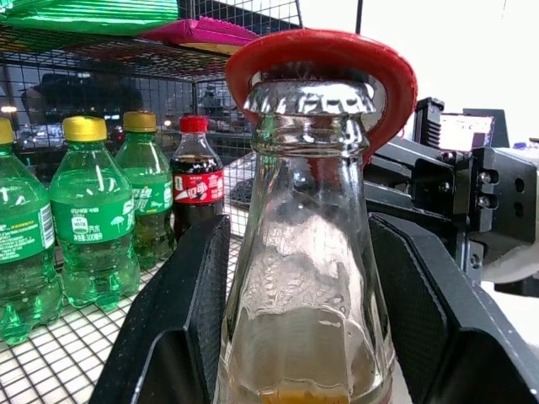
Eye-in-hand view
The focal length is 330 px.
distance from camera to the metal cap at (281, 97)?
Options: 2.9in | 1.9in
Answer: 2.9in
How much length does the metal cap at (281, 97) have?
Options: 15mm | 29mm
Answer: 29mm
